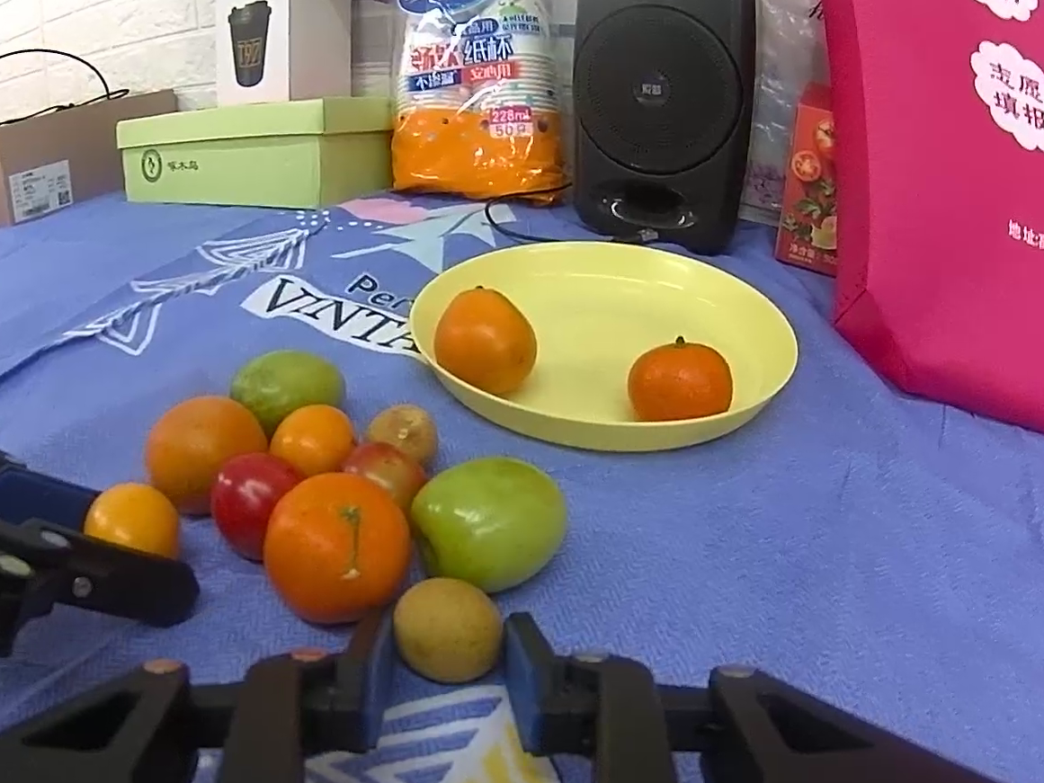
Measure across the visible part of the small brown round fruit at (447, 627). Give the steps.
Real span ≈ 2.6 cm
Edge pixels: (444, 683), (450, 578)
Span in pixels = √((450 - 444)² + (683 - 578)²) = 105 px
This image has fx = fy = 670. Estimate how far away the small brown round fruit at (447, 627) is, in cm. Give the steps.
Distance from the camera = focal length · real span / span in pixels = 670 · 2.6 / 105 = 16.6 cm
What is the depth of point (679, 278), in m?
0.35
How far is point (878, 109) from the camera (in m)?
0.25
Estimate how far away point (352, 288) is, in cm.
37.4
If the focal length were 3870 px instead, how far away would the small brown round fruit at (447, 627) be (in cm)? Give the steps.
Distance from the camera = focal length · real span / span in pixels = 3870 · 2.6 / 105 = 95.8 cm
